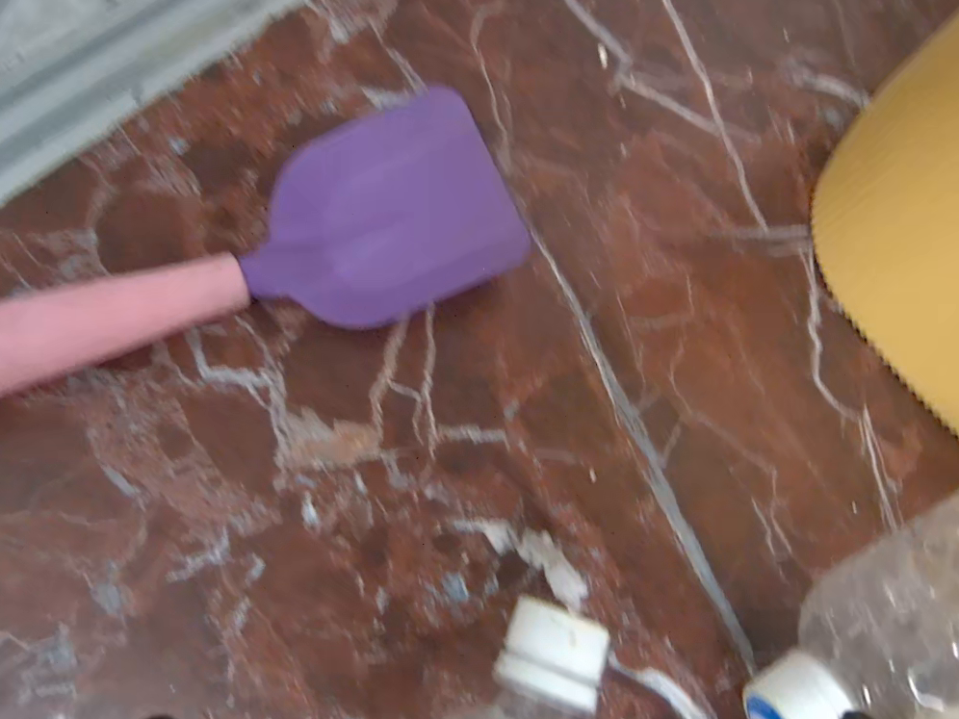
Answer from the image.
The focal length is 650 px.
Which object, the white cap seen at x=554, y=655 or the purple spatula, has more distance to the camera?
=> The purple spatula
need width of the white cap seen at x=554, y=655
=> 3.0 centimetres
